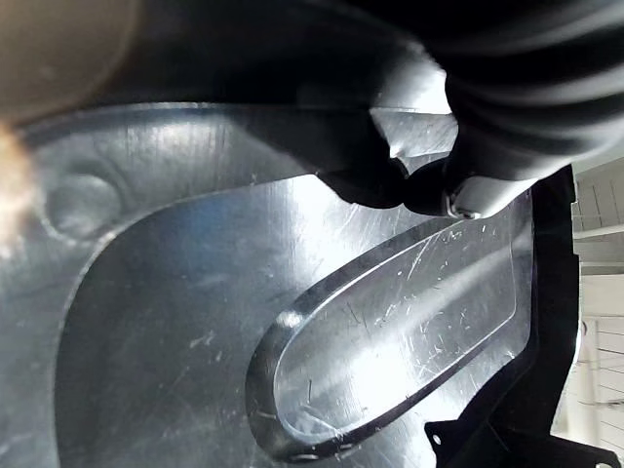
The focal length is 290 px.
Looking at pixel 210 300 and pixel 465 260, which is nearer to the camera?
pixel 210 300

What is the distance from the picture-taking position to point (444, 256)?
0.463 ft

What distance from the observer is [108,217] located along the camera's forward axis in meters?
0.061

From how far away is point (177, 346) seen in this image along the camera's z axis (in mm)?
71

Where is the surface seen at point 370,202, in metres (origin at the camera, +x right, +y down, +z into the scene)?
(0.016, -0.013, 0.093)

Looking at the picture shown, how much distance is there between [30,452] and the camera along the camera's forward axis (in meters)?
0.053

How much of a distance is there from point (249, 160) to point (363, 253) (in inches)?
2.01

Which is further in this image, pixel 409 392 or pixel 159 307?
pixel 409 392

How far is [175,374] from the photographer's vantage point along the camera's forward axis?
0.071 metres

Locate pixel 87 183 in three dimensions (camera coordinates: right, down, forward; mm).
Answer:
(-46, -12, 56)

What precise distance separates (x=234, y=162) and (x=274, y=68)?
0.072 ft

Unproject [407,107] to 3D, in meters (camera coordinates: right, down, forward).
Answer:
(0.026, -0.041, 0.088)

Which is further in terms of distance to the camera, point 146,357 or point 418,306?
point 418,306

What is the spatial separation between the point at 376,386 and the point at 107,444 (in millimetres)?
95

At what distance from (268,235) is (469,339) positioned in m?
0.152

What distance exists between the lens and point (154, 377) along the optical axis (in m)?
0.068

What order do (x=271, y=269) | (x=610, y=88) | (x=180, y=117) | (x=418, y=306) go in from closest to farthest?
(x=610, y=88) → (x=180, y=117) → (x=271, y=269) → (x=418, y=306)

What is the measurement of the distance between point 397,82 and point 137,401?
10.2cm

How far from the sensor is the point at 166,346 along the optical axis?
69mm

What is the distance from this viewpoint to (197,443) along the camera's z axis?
80 mm

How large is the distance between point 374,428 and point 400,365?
0.040 m

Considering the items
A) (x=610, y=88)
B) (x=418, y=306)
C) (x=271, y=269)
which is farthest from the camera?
(x=418, y=306)

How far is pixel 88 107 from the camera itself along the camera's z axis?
0.170 feet
